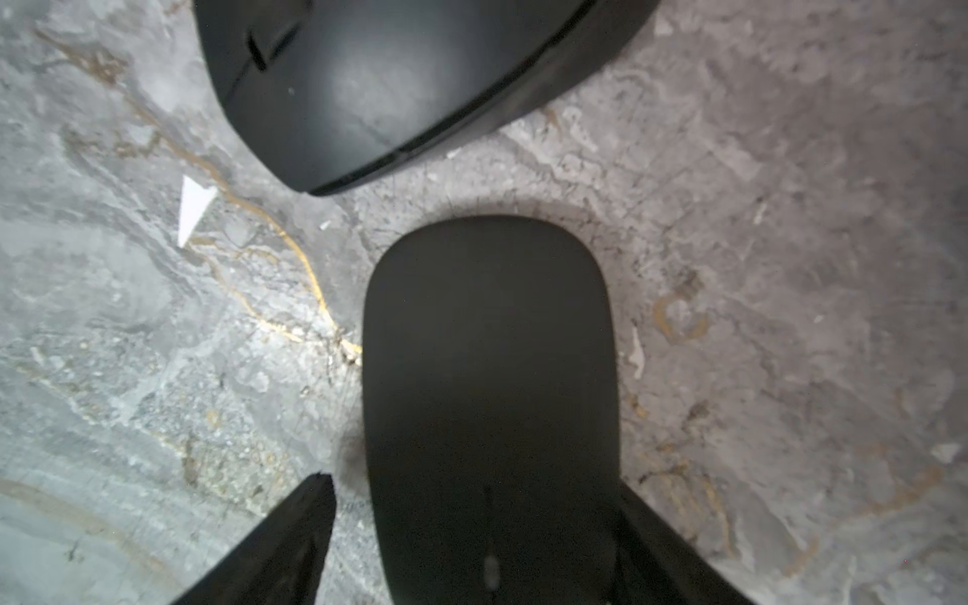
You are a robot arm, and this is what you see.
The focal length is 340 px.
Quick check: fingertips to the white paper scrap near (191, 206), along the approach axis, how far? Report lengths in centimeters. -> 3.0 centimeters
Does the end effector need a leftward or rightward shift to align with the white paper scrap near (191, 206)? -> left
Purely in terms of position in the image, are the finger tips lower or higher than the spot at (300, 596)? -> higher
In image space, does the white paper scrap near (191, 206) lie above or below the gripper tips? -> above
